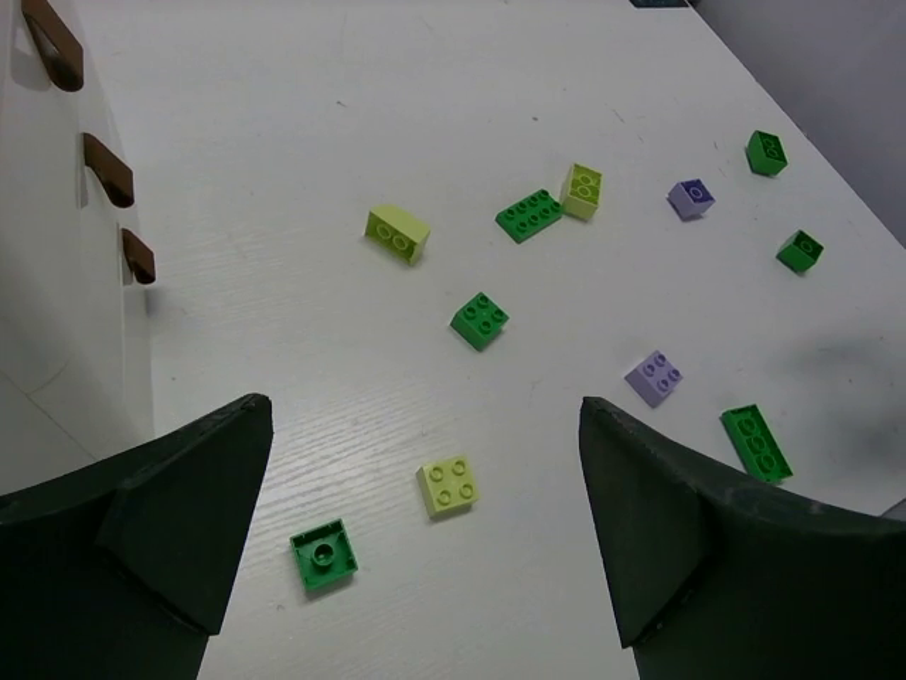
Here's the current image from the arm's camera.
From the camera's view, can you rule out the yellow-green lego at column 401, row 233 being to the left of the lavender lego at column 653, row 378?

no

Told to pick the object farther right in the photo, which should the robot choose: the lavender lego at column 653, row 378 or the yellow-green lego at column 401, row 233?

the lavender lego

